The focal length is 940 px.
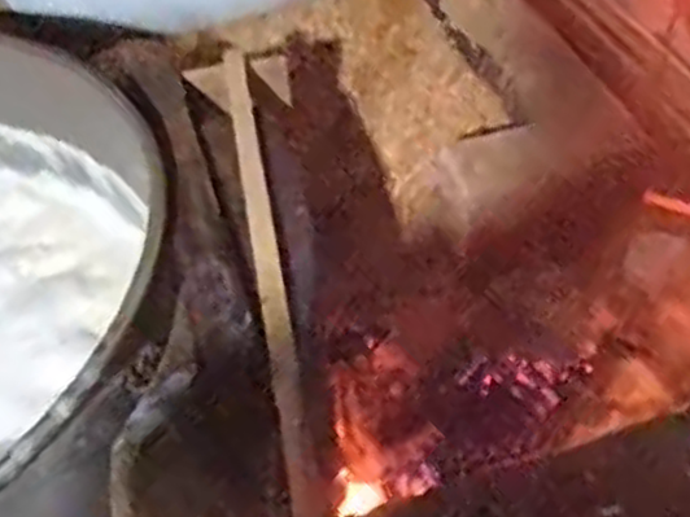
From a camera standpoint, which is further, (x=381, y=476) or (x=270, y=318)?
(x=381, y=476)

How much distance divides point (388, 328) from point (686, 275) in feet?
1.39

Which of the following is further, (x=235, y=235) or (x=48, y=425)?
(x=235, y=235)

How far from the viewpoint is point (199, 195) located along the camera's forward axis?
3.515ft

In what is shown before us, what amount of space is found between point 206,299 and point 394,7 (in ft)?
3.06

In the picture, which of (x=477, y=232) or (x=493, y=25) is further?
(x=493, y=25)

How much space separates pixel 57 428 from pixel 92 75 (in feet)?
3.03

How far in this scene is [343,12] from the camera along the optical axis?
1699 millimetres

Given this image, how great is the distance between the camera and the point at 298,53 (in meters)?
1.69

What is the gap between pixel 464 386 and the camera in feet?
4.51

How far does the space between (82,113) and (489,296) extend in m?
0.82

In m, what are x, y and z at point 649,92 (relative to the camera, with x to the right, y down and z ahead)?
(0.710, -0.388, 2.186)

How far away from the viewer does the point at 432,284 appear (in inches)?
55.51

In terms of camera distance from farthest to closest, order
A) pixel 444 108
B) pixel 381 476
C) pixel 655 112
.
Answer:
pixel 655 112 > pixel 444 108 > pixel 381 476

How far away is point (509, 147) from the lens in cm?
140.1

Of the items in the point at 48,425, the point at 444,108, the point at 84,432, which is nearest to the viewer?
the point at 48,425

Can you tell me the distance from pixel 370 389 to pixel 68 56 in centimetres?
77.3

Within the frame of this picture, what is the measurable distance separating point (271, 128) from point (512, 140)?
1.246 ft

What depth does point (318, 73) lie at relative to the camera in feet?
5.65

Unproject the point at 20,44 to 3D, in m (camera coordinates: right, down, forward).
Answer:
(-0.542, -0.357, 1.542)

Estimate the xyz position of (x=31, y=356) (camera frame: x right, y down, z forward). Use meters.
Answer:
(-0.427, 0.133, 1.300)

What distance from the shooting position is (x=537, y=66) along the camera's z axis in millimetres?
1439

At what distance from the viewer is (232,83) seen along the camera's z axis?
1.21 m
